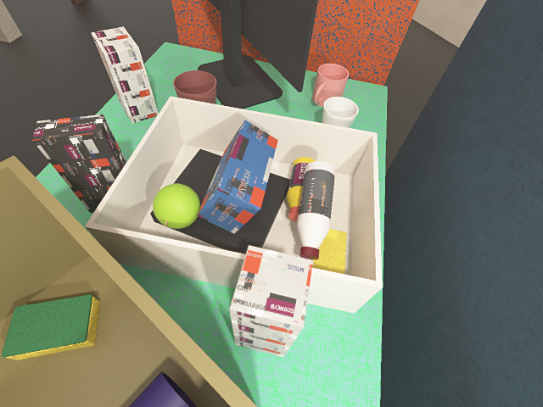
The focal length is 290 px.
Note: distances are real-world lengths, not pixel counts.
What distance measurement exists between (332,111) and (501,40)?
0.336 meters

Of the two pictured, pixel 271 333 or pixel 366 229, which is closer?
pixel 271 333

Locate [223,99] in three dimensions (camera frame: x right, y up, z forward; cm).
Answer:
(-12.2, 26.5, 74.9)

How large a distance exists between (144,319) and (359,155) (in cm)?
47.9

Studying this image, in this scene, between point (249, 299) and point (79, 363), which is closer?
point (249, 299)

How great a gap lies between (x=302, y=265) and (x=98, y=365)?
1.073ft

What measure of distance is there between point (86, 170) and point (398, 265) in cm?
74.7

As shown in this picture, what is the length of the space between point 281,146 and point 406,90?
1.961m

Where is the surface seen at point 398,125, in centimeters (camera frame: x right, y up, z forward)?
(82.5, 50.5, 191.0)

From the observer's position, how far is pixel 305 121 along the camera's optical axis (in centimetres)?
55.1

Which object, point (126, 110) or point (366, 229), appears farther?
point (126, 110)

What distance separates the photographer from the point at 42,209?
37.9 cm

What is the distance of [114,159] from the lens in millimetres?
459

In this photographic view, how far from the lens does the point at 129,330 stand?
43.2 cm

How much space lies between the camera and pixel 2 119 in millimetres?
1694

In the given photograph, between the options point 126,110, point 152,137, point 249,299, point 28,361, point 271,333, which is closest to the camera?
point 249,299

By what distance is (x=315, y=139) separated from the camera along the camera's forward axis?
0.577 m

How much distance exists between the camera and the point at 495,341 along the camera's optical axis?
1.303 ft

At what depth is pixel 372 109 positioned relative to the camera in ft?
2.571

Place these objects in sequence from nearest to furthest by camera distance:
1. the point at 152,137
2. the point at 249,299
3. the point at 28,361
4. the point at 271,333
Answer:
1. the point at 249,299
2. the point at 271,333
3. the point at 28,361
4. the point at 152,137

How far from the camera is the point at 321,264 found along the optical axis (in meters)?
0.481

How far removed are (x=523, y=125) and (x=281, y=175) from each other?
0.408 metres

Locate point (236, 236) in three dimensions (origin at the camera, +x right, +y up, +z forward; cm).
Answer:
(-6.0, -5.7, 49.9)
